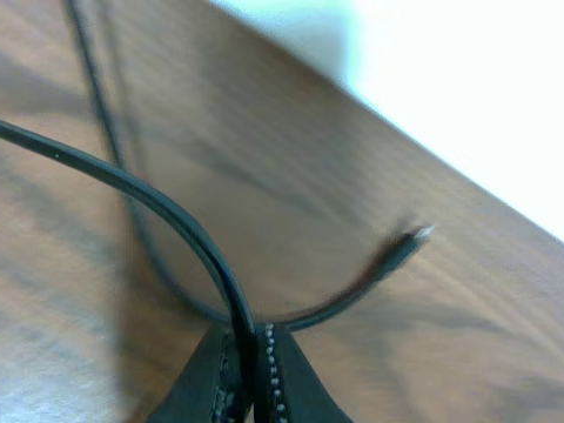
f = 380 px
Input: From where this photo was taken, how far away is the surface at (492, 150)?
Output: It's roughly 0.189 metres from the lens.
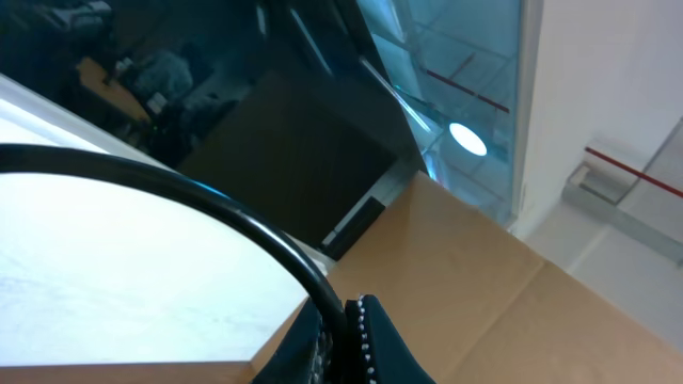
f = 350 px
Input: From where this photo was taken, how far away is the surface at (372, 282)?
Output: It's roughly 0.971 metres from the lens.
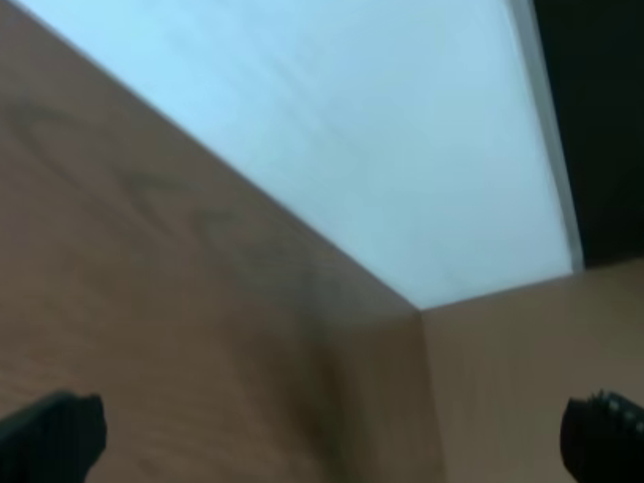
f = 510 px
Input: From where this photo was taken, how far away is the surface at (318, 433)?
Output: It's roughly 0.672 metres from the lens.
